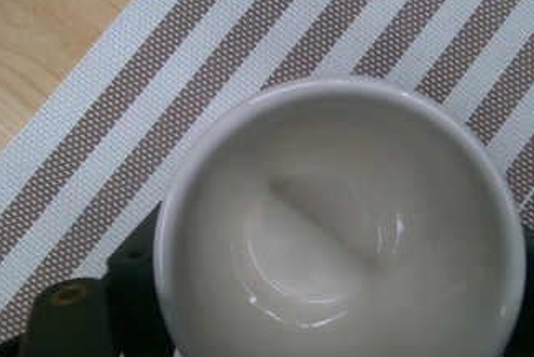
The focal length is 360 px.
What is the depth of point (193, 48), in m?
0.134
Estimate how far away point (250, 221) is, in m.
0.097
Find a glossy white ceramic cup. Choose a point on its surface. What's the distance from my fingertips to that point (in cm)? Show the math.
Where the fingertips would meet: pixel (316, 208), depth ≈ 11.2 cm
Glossy white ceramic cup: pixel (339, 265), depth ≈ 9.4 cm
Forward = object depth - fingertip depth = 9.4 - 11.2 = -1.8 cm
Right of the fingertips ≈ 0.5 cm
Down from the fingertips ≈ 1.4 cm
Distance = sqrt(forward^2 + right^2 + down^2) = sqrt((-1.8)^2 + 0.5^2 + 1.4^2) = 2.3 cm
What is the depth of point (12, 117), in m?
0.132
